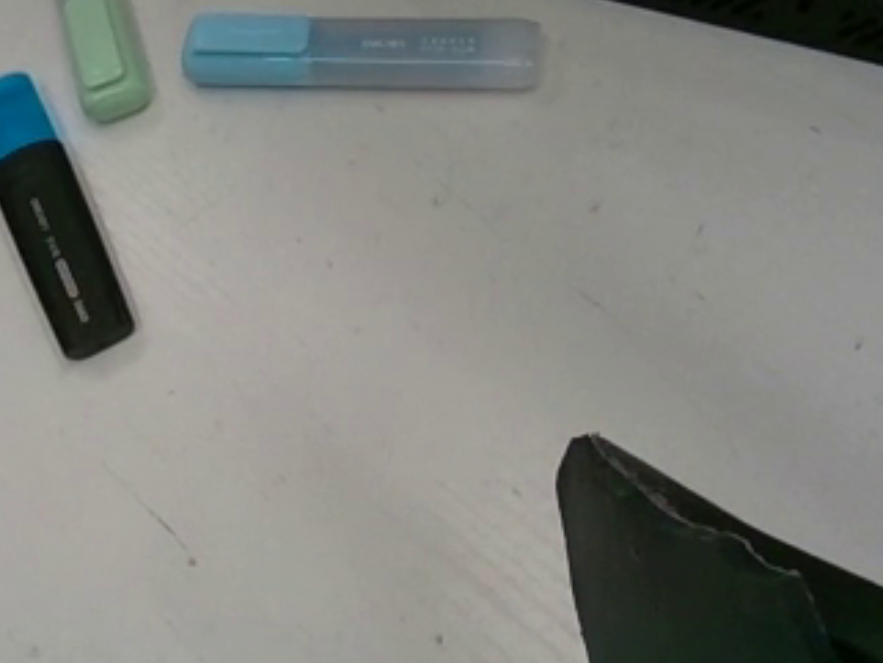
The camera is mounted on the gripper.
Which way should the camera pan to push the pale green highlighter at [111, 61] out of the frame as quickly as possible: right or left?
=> right
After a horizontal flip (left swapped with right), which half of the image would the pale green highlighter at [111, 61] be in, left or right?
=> right
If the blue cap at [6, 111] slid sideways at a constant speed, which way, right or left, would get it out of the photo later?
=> right
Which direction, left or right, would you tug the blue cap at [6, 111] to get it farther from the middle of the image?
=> left
